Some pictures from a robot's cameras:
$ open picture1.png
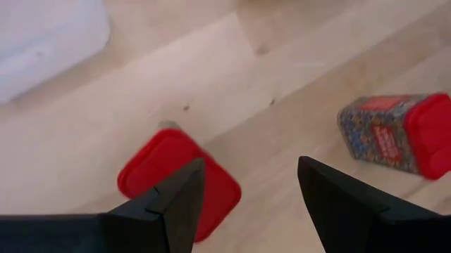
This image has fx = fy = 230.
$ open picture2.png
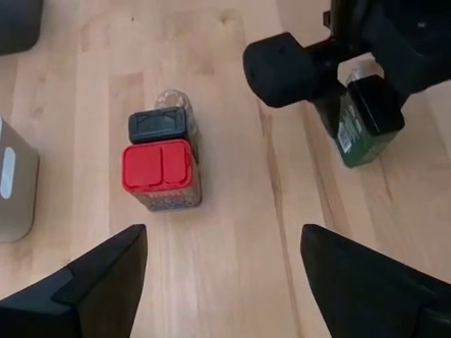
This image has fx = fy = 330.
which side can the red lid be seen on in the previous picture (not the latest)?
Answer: right
